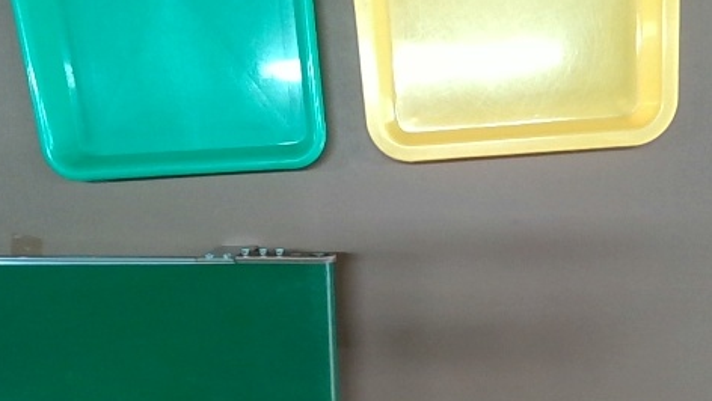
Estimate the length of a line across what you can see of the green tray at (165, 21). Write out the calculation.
True size ≈ 25.0 cm
Edge pixels: (22, 46), (314, 29)
Size in pixels = √((314 - 22)² + (46 - 29)²) = 292 px
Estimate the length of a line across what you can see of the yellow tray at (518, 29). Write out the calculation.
True size ≈ 26.8 cm
Edge pixels: (359, 35), (678, 35)
Size in pixels = 678 - 359 = 319 px
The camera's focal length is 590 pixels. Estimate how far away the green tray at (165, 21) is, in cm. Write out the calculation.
Depth = focal length · true size / size in pixels = 590 · 25.0 / 292 = 50.5 cm
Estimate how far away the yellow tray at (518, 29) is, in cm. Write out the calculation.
Depth = focal length · true size / size in pixels = 590 · 26.8 / 319 = 49.6 cm
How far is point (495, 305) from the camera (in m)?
0.56
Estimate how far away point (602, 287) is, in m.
0.55
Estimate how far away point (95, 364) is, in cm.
50.4
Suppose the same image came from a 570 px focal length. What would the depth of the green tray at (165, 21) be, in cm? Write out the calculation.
Depth = focal length · true size / size in pixels = 570 · 25.0 / 292 = 48.8 cm
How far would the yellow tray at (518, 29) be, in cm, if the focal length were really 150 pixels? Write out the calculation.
Depth = focal length · true size / size in pixels = 150 · 26.8 / 319 = 12.6 cm
